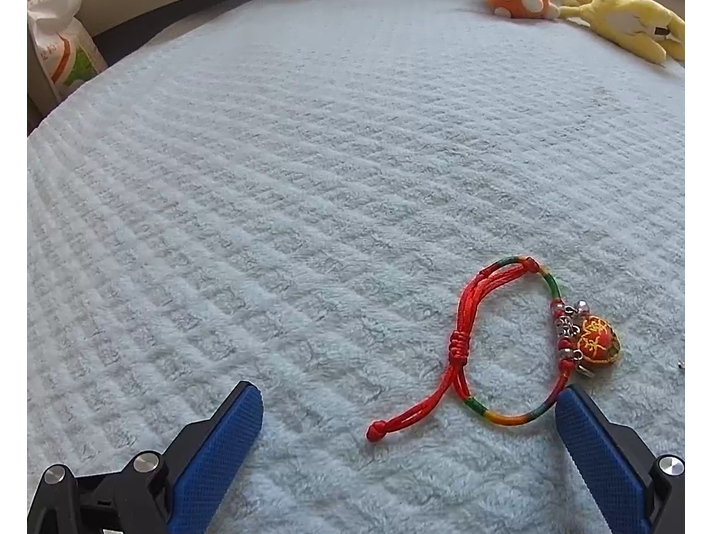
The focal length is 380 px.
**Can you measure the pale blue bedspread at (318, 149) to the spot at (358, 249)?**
8.6 cm.

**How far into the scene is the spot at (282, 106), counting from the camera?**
26.1 cm.

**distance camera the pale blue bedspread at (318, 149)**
21.4 cm.

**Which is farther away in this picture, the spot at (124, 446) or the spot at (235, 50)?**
The spot at (235, 50).

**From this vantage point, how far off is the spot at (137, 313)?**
15.0 cm.

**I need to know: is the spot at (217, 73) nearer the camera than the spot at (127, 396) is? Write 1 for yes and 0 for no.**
0

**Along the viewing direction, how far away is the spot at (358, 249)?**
16.0 cm.

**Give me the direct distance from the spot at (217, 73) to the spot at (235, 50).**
7.9 cm.

